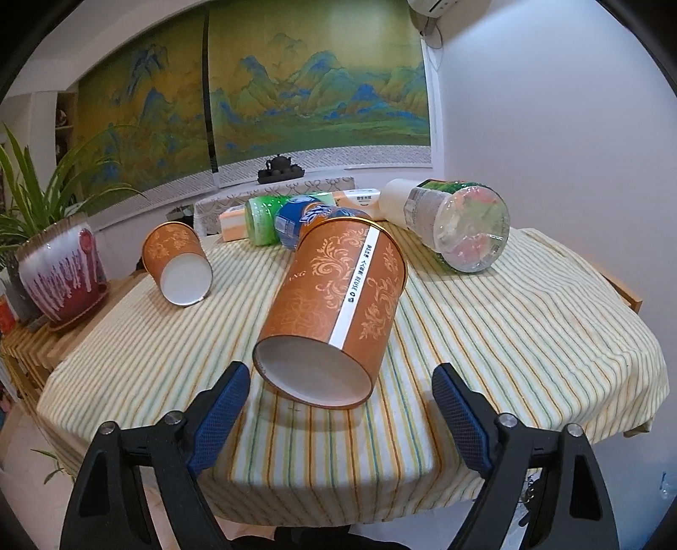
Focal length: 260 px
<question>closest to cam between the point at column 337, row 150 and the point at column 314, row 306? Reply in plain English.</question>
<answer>The closer one is the point at column 314, row 306.</answer>
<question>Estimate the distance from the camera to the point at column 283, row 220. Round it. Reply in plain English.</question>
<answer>I'd estimate 26 centimeters.</answer>
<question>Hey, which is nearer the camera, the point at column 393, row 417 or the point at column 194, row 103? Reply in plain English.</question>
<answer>The point at column 393, row 417.</answer>
